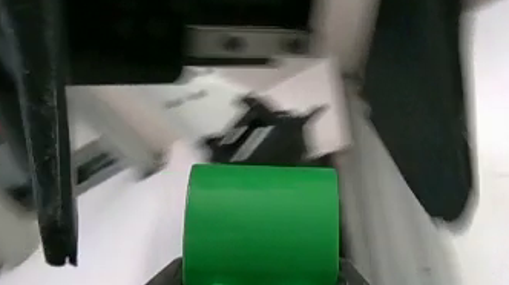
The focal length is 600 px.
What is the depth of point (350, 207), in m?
0.590
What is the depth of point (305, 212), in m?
0.128
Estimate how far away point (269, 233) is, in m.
0.126
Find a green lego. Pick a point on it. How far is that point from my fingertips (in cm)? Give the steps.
Where the fingertips would meet: at (261, 272), depth ≈ 14.9 cm
Green lego: at (259, 276), depth ≈ 12.6 cm
Forward = object depth − fingertip depth = 12.6 − 14.9 = -2.3 cm
Right of the fingertips ≈ 0.1 cm
Down from the fingertips ≈ -0.2 cm
Straight-line distance = √(forward² + right² + down²) = √((-2.3)² + 0.1² + (-0.2)²) = 2.3 cm
